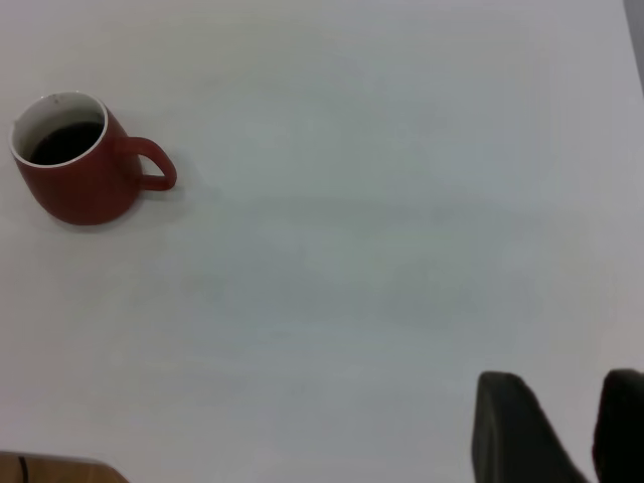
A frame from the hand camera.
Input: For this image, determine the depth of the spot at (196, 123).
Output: Close to 634 mm.
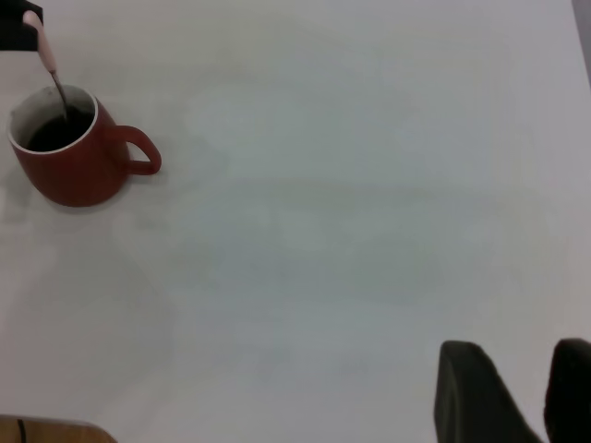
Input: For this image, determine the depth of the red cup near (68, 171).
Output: Close to 518 mm.
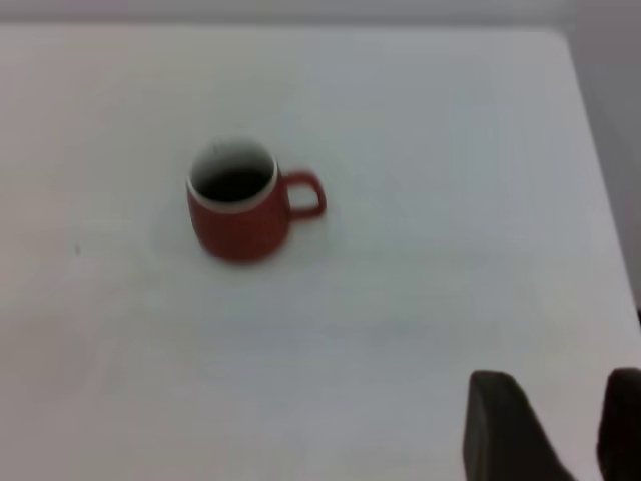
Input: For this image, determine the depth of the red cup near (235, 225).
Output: Close to 536 mm.
